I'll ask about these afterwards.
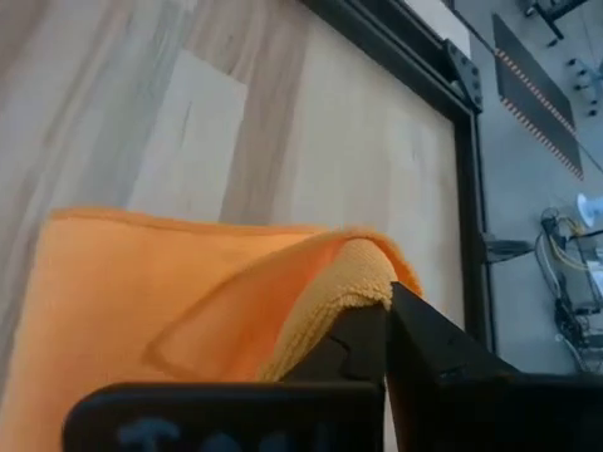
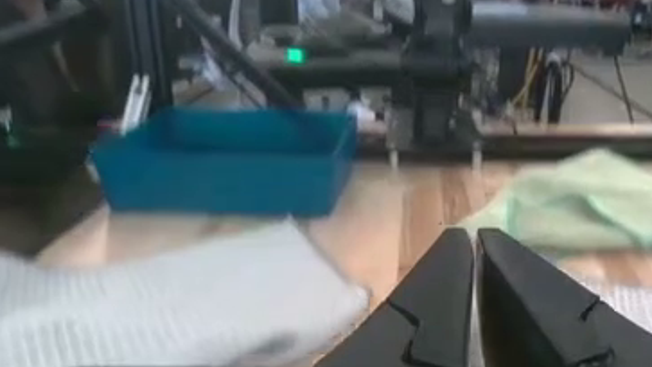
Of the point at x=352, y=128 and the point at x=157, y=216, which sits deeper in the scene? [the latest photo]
The point at x=352, y=128.
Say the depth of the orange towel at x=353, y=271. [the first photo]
4.1 in.
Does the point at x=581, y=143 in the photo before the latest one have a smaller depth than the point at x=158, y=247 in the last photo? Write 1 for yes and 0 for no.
0
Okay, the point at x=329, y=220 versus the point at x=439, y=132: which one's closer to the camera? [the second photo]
The point at x=329, y=220.
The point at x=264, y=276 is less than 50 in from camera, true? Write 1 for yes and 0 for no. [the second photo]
1
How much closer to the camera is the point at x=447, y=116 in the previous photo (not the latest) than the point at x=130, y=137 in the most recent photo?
11.3 in.
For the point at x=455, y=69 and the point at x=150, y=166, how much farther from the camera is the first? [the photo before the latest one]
7.7 in.
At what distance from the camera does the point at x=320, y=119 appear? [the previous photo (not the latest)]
11.5 in.
